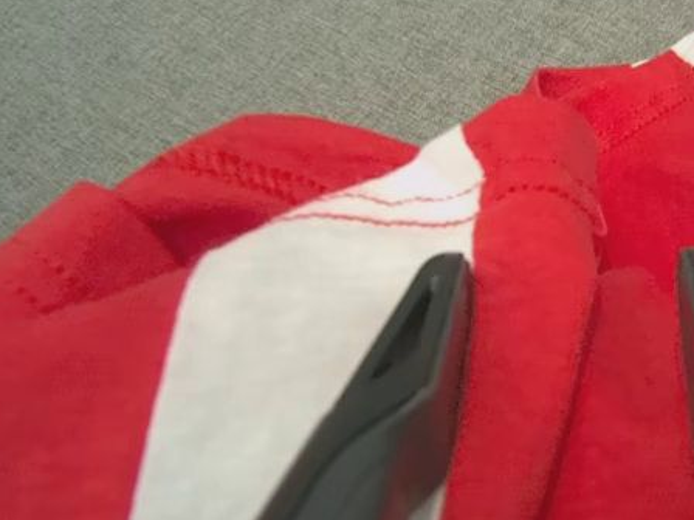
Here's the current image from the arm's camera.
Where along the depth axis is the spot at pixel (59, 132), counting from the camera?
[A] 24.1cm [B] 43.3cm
[A]

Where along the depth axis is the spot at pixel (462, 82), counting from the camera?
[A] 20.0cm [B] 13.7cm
[A]

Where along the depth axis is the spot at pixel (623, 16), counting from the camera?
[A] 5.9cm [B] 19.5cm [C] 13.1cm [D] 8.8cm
[B]

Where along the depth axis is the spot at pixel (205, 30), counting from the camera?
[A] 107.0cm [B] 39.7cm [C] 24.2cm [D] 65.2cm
[C]

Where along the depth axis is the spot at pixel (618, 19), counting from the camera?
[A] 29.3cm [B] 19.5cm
[B]

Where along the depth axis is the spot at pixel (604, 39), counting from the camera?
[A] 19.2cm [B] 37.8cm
[A]

